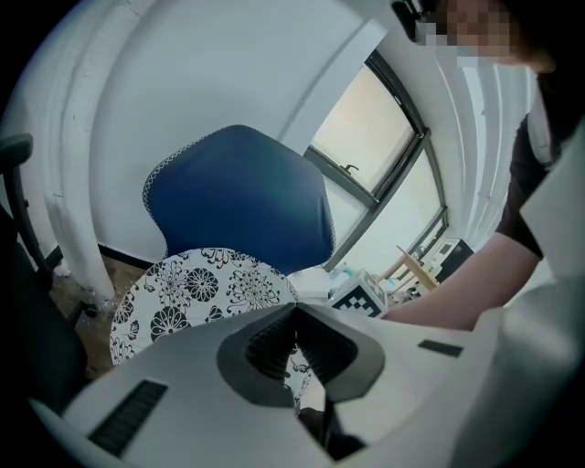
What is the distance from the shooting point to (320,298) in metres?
1.186

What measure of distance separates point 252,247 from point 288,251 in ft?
0.317

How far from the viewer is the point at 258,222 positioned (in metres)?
0.323

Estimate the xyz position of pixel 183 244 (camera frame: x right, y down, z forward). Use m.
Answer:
(-0.276, 0.026, 0.293)

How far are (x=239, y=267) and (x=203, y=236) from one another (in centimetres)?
11.9

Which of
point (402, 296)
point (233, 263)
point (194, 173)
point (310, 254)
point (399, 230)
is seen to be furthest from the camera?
point (402, 296)

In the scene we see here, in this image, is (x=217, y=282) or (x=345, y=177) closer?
(x=217, y=282)

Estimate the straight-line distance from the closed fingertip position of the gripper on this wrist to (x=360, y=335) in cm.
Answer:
6.0

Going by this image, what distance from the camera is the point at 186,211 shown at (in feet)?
0.827

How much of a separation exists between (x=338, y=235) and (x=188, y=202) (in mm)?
1182

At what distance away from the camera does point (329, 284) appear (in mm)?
1320

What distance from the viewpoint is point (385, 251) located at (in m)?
1.647

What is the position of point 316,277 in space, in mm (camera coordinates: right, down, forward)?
(231, 423, 1299)

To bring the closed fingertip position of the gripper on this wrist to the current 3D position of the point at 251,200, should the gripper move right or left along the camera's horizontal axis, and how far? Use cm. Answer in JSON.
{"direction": "left", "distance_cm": 10.1}

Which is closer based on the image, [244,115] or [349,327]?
[349,327]

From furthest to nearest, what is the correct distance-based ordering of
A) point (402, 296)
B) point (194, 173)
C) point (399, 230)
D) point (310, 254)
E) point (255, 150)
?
point (402, 296) → point (399, 230) → point (310, 254) → point (255, 150) → point (194, 173)

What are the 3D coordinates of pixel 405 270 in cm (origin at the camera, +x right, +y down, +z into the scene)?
(232.8, 74.7, 235.0)

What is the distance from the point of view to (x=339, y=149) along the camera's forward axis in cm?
81.6

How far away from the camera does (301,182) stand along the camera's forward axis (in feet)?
1.098

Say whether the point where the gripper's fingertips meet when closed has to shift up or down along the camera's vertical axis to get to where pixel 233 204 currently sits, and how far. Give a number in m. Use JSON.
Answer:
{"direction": "up", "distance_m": 0.120}

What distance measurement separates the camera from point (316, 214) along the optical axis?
363mm

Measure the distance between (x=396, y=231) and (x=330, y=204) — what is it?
43.38 inches

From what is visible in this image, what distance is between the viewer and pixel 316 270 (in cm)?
136.7

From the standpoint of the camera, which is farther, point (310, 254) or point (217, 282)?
point (310, 254)

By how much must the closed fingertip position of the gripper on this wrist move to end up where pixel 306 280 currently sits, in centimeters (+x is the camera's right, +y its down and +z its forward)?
(11.6, 36.4, 109.9)

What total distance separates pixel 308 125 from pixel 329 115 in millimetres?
458

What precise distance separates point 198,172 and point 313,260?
0.358 meters
